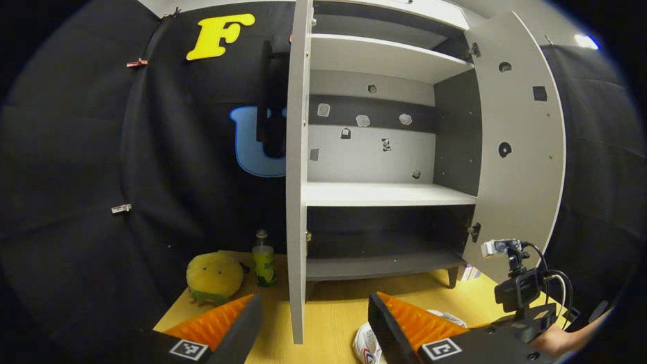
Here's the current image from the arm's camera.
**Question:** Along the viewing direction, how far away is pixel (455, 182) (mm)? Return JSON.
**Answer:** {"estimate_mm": 631}

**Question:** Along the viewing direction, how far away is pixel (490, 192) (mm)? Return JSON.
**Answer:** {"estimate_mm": 449}

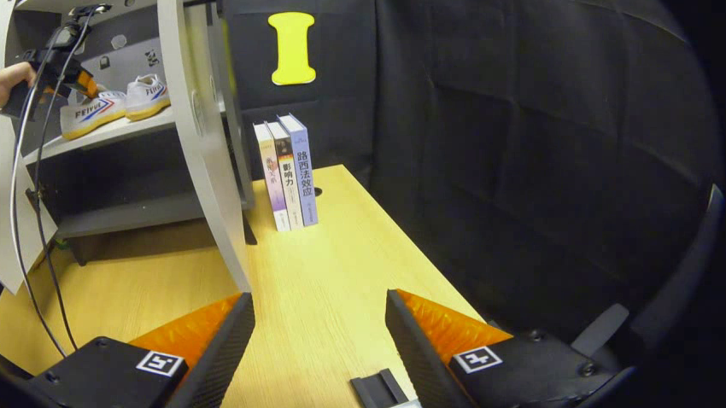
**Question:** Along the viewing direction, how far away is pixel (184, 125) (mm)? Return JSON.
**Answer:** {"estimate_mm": 161}

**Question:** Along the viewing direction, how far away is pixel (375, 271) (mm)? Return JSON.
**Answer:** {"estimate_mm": 489}

